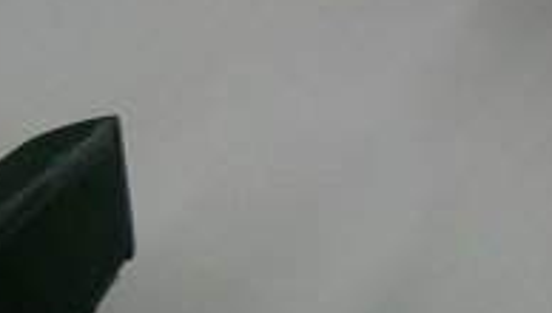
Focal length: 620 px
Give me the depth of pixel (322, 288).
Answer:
258 mm
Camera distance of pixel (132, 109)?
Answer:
322 mm
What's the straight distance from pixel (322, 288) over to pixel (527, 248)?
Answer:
94 mm
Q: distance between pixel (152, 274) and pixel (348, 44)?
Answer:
173 mm
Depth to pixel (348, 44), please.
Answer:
358 mm
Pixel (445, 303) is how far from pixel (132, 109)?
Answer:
177 mm
